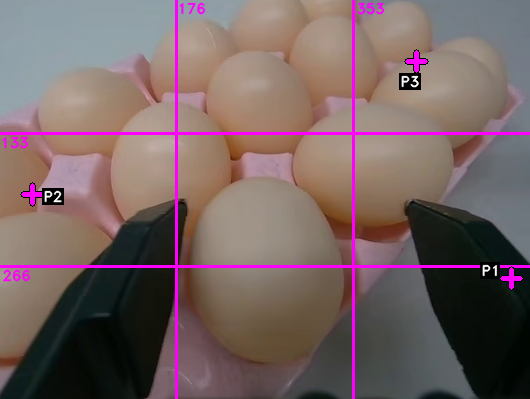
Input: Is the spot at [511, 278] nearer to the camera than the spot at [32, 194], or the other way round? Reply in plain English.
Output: Between the spot at [32, 194] and the spot at [511, 278], the one more in the foreground is the spot at [511, 278].
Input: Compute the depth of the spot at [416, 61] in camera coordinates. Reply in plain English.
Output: The range from the camera to the spot at [416, 61] is 0.140 metres.
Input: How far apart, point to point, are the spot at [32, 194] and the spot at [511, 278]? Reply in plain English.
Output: The actual distance between the spot at [32, 194] and the spot at [511, 278] is close to 0.127 metres.
